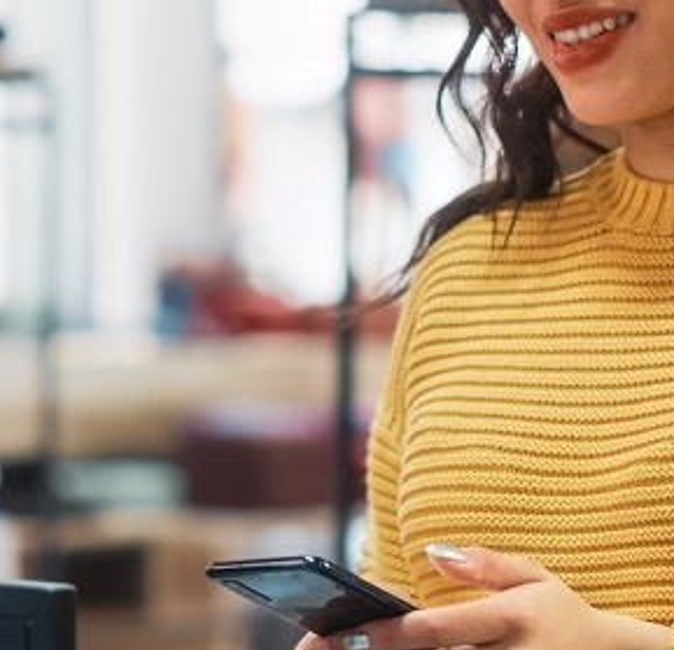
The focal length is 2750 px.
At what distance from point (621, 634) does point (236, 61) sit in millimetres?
9003

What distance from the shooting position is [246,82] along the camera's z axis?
10.3 meters

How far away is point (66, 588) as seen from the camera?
1652mm

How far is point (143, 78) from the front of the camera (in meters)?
10.4

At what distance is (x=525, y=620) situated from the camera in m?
1.43

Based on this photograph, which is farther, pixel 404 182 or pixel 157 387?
pixel 404 182

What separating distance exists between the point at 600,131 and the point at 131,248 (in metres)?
8.54

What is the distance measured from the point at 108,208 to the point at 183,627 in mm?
4016

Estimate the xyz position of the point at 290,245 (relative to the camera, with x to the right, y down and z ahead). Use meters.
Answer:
(-0.17, -0.29, 10.08)

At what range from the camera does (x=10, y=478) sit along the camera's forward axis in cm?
672

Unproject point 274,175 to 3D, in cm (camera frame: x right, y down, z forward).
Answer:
(-23, -55, 1014)

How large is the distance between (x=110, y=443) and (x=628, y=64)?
569 centimetres

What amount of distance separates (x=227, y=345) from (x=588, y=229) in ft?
20.8

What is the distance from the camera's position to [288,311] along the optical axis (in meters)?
8.48

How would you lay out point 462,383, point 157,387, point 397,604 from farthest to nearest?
point 157,387 → point 462,383 → point 397,604

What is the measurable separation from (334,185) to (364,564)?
27.4 ft

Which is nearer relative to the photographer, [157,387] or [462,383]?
[462,383]

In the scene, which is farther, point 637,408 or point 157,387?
point 157,387

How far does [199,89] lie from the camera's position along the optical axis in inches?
410

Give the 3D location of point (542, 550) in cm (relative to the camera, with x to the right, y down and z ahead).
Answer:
(12, 13, 160)

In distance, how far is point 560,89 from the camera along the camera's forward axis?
172 centimetres

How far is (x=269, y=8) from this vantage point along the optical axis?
10.3 m

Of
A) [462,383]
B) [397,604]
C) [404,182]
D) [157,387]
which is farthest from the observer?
[404,182]
